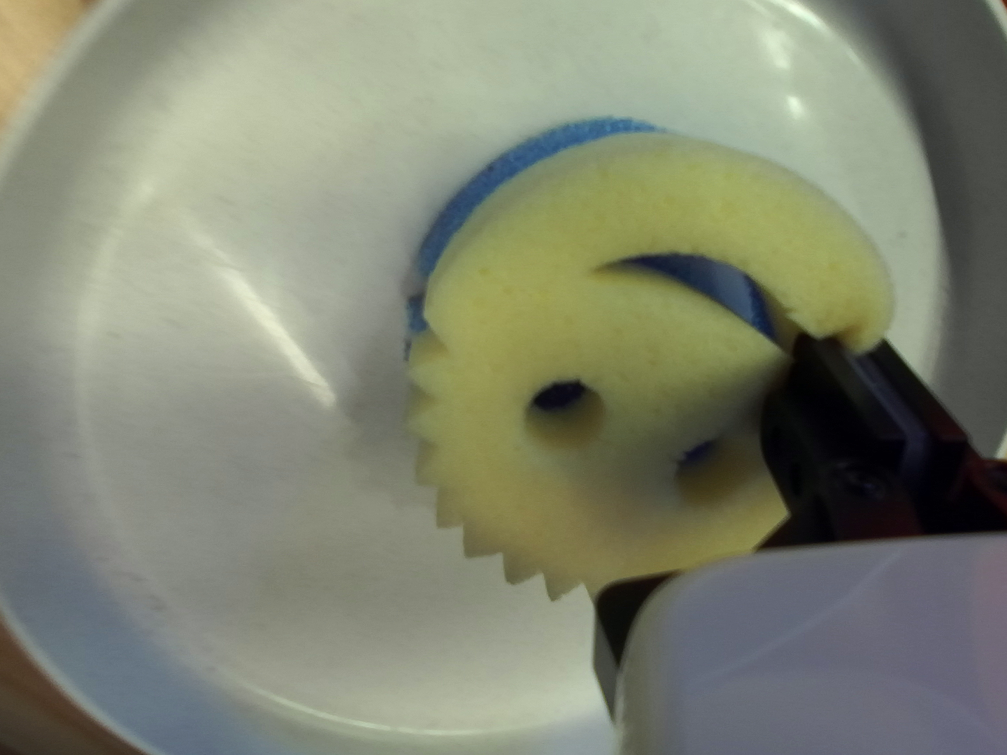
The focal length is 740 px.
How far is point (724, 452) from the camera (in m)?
0.158
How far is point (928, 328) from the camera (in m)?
0.211
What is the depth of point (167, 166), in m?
0.143
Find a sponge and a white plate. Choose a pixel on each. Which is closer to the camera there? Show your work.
Sponge: pixel (592, 376), depth ≈ 14.4 cm
White plate: pixel (243, 598), depth ≈ 18.7 cm
Depths: 14.4 < 18.7
Closer to the camera: sponge
